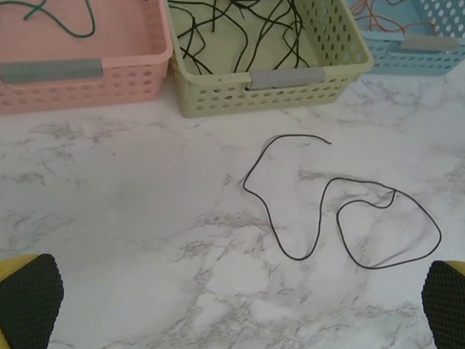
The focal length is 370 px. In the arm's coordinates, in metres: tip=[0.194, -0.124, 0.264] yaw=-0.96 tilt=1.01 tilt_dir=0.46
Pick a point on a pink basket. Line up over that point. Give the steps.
Pink basket: pixel (50, 91)
Spot straight below the gripper: (172, 332)
Offset right in the image ≈ -0.135 m
Offset up in the image ≈ 0.197 m
Image right, in the arm's axes = (cos(yaw), sin(yaw)) = (cos(-0.96), sin(-0.96)) = (0.574, -0.819)
Image up, in the arm's axes = (-sin(yaw), cos(yaw)) = (0.819, 0.574)
Move = offset right × image right + offset up × image up = -0.135 × (0.574, -0.819) + 0.197 × (0.819, 0.574) = (0.084, 0.224) m
Target = tip + move = (0.194, -0.124) + (0.084, 0.224) = (0.278, 0.100) m
Distance to move = √(0.084² + 0.224²) = 0.239 m
Lined up already (within 0.02 m)? 0.239 ≥ 0.02, so no
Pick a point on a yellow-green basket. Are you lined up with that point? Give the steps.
Yellow-green basket: pixel (260, 91)
Spot straight below the gripper: (172, 332)
Offset right in the image ≈ 0.064 m
Offset up in the image ≈ 0.230 m
Image right, in the arm's axes = (cos(yaw), sin(yaw)) = (cos(-0.96), sin(-0.96)) = (0.574, -0.819)
Image up, in the arm's axes = (-sin(yaw), cos(yaw)) = (0.819, 0.574)
Move = offset right × image right + offset up × image up = 0.064 × (0.574, -0.819) + 0.230 × (0.819, 0.574) = (0.225, 0.080) m
Target = tip + move = (0.194, -0.124) + (0.225, 0.080) = (0.419, -0.044) m
Distance to move = √(0.225² + 0.080²) = 0.239 m
Lined up (within 0.02 m)? 0.239 ≥ 0.02, so no
